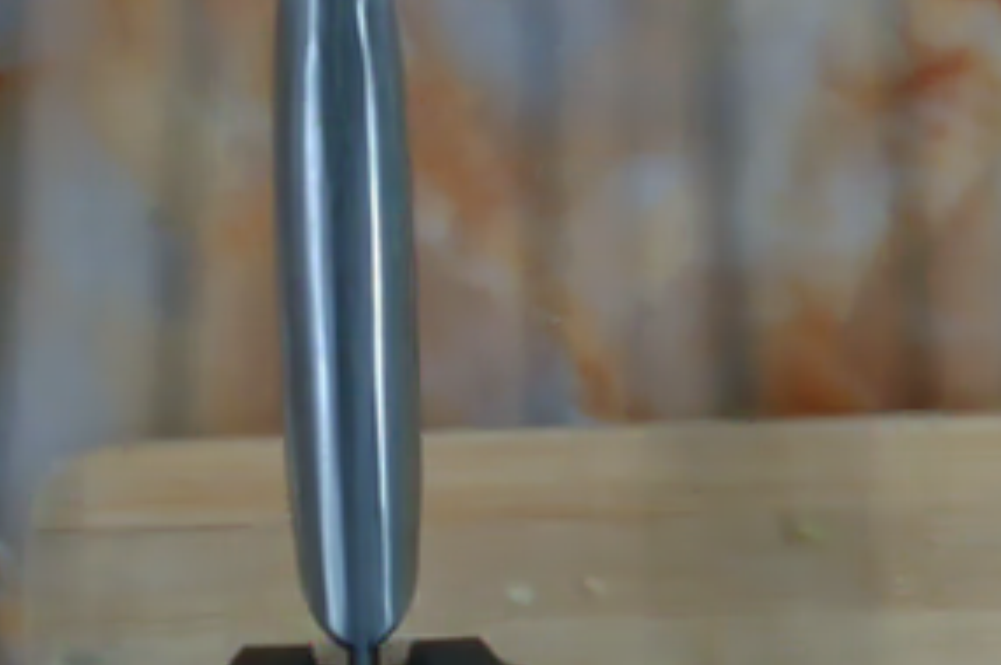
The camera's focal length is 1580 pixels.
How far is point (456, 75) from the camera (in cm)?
36.0
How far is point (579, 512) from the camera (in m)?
0.318
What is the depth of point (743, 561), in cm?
31.6
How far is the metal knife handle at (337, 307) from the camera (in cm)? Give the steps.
Physical size: about 1.3 cm
Edges: (285, 310), (414, 305)
Size in pixels = sqrt((414 - 285)^2 + (310 - 305)^2) = 129 px
Depth = focal length * physical size / size in pixels = 1580 * 1.3 / 129 = 15.9 cm
